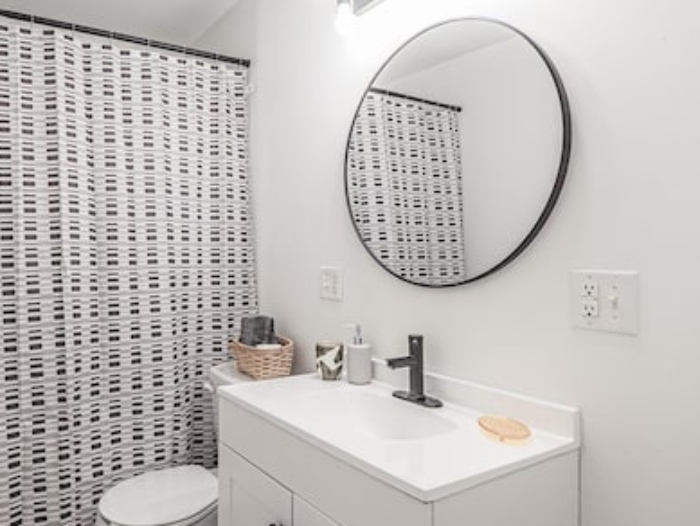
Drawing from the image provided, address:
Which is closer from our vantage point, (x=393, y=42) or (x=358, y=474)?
(x=358, y=474)

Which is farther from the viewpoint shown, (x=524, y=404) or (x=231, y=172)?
(x=231, y=172)

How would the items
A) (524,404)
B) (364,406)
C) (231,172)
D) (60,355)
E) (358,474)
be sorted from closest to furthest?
(358,474), (524,404), (364,406), (60,355), (231,172)

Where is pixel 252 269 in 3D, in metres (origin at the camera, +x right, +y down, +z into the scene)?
(-0.44, 0.03, 2.32)

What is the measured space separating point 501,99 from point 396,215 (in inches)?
16.9

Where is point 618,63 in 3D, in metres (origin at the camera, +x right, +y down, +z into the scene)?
(0.54, -0.41, 1.14)

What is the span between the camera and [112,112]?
1.97 meters

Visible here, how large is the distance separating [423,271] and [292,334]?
0.77 m

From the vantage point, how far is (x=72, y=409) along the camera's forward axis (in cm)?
184

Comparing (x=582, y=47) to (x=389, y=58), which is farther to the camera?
(x=389, y=58)

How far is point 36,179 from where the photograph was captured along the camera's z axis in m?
1.80

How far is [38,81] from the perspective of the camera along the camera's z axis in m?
1.82

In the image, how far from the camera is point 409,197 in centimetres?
156

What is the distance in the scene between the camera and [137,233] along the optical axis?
2003 millimetres

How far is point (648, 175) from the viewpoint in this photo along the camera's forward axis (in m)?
1.09

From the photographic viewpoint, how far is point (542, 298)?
4.13ft

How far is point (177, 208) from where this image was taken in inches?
83.1

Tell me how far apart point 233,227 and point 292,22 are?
2.83 feet

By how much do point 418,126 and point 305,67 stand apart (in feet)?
2.22

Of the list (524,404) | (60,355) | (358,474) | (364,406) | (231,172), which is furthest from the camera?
(231,172)

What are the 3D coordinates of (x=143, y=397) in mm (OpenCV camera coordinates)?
(-823, 530, 1997)

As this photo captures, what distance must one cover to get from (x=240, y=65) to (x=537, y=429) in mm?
1902

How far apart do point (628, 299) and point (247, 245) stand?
1.58 meters
